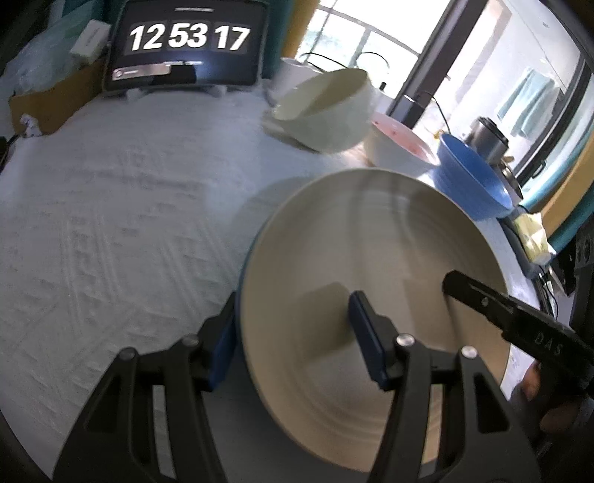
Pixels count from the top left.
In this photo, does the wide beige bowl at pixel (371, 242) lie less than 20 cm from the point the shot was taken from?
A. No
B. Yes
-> B.
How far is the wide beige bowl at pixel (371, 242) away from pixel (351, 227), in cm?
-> 1.9 cm.
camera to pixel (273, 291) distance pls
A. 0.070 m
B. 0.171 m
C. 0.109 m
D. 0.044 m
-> C.
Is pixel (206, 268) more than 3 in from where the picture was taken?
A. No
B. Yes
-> B.
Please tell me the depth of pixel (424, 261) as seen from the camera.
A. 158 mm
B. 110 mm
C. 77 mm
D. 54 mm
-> A.
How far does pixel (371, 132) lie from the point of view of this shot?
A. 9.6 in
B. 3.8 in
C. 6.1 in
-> A.
